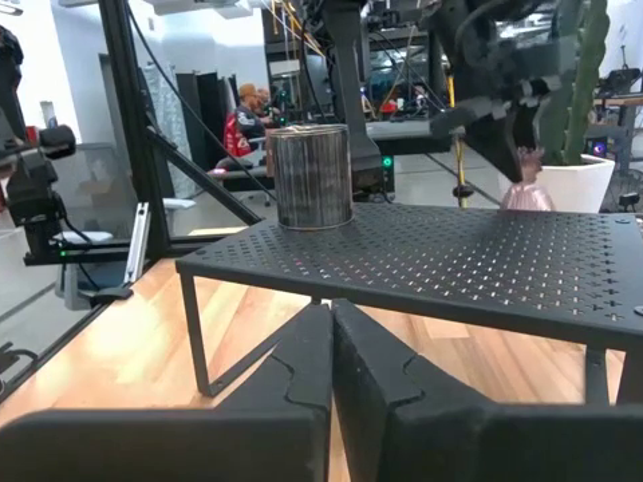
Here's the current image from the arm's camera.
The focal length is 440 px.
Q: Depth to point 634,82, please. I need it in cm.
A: 413.2
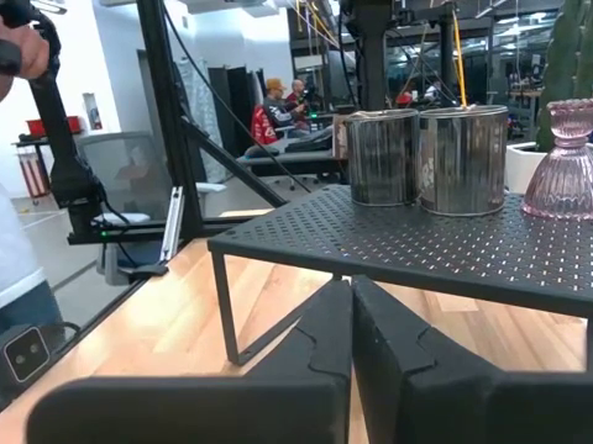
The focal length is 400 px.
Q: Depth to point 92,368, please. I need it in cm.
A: 43.4
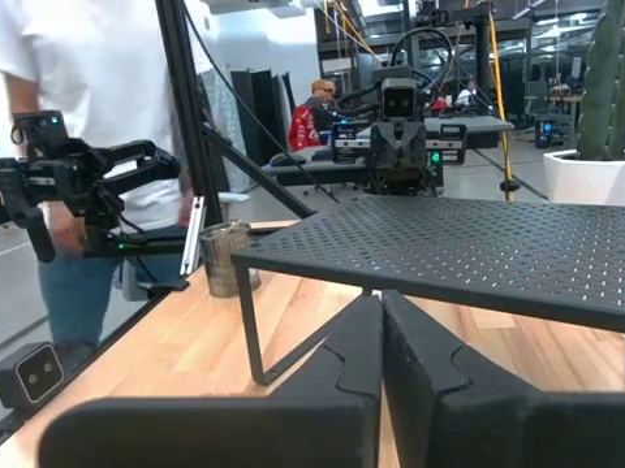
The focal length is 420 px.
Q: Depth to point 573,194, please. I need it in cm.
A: 56.3
